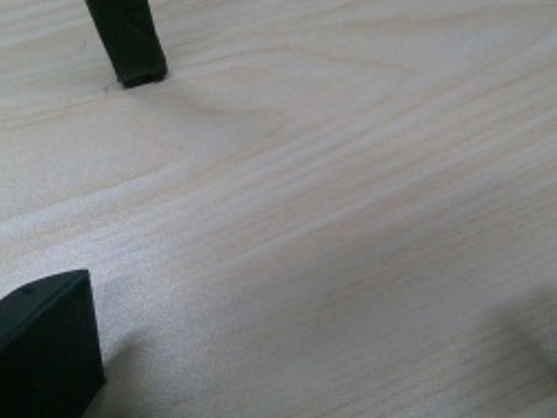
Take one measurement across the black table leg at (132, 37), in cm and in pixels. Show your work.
Real size ≈ 1.4 cm
Edge pixels: (104, 46), (155, 31)
Size in the image = √((155 - 104)² + (46 - 31)²) = 53 px
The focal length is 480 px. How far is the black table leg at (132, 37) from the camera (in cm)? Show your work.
Distance = focal length × real size / size in the image = 480 × 1.4 / 53 = 12.7 cm
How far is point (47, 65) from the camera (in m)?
0.141
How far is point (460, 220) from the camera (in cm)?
11.9
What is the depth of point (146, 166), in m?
0.124
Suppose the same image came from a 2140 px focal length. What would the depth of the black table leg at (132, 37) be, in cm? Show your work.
Distance = focal length × real size / size in the image = 2140 × 1.4 / 53 = 56.5 cm
